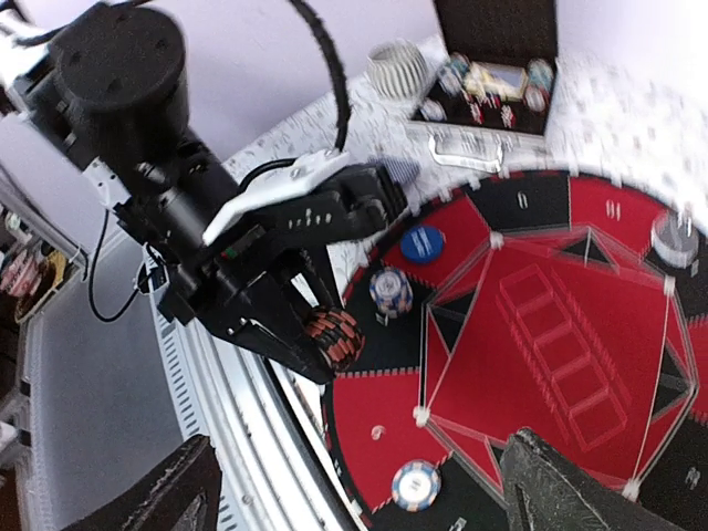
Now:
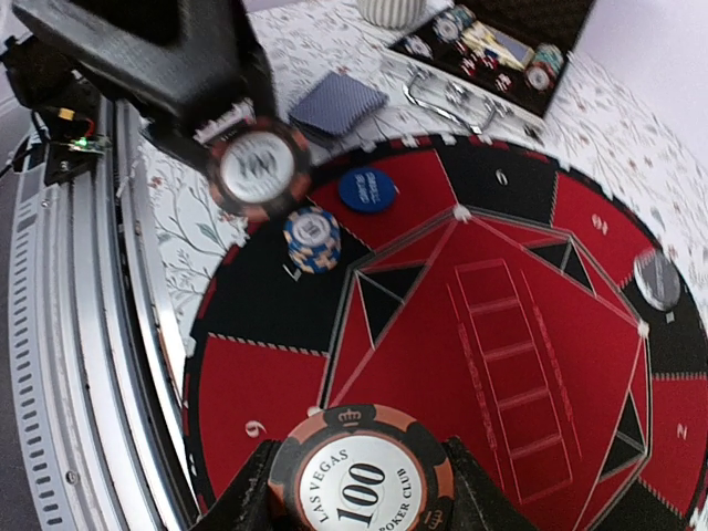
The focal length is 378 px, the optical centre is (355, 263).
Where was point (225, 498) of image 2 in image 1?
on the gripper
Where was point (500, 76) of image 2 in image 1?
[503, 108]
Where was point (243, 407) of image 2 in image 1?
[368, 419]
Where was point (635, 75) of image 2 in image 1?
[622, 51]
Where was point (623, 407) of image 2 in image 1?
[662, 355]
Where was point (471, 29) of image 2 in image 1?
[469, 73]
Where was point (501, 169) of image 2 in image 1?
[521, 192]
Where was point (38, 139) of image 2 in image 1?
[154, 264]
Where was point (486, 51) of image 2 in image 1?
[486, 90]
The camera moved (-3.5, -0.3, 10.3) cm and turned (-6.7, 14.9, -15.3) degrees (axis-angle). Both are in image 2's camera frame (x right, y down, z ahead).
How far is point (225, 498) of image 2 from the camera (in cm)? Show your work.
Same point in image 1: it moves with the camera, so can't triangulate
Estimated depth ≈ 6.4 cm
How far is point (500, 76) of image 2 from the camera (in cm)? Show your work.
Same point in image 1: (503, 108)
Lens distortion: too large to triangulate
Estimated depth ≈ 40.4 cm
